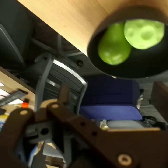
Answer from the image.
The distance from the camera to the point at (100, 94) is 1.968 metres.
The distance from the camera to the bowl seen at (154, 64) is 0.360 metres.
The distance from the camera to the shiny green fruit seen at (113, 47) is 0.323 metres.
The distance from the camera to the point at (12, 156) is 0.075 metres.
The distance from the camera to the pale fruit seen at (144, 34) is 0.276 metres.
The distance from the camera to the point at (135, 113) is 1.908 metres.
